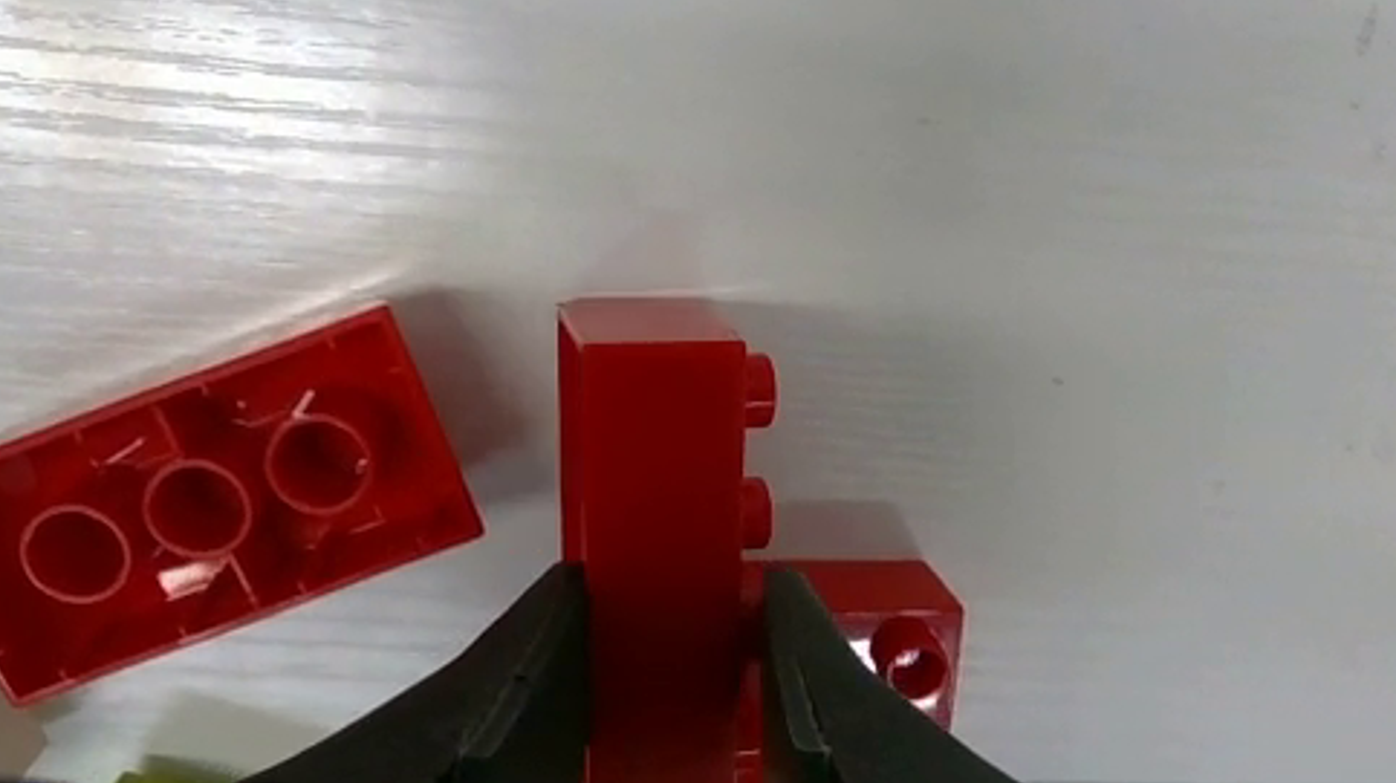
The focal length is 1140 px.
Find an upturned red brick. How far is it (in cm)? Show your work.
Pixel: (189, 501)
Edges: (141, 393), (229, 632)
Span in pixels = √((229 - 141)² + (632 - 393)²) = 255 px
Actual span ≈ 3.2 cm
Depth = focal length × actual span / span in pixels = 1140 × 3.2 / 255 = 14.3 cm
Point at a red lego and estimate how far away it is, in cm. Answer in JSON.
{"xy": [660, 515], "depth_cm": 13.5}
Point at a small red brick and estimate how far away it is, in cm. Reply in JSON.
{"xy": [891, 631], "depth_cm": 15.9}
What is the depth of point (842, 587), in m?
0.165
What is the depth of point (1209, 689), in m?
0.191
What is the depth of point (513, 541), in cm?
16.7
